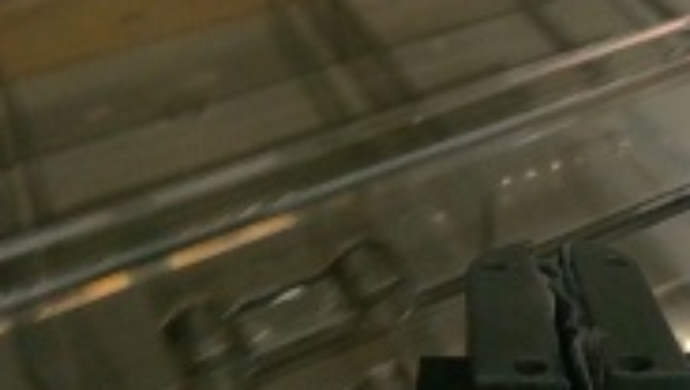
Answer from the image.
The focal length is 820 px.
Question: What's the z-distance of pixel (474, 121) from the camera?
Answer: ~121 millimeters

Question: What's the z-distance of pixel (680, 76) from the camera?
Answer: ~129 millimeters

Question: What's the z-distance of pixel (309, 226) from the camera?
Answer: ~119 millimeters

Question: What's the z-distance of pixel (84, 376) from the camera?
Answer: ~122 millimeters

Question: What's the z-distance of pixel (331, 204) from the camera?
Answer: ~118 millimeters

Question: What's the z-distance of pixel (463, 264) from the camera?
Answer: ~139 millimeters

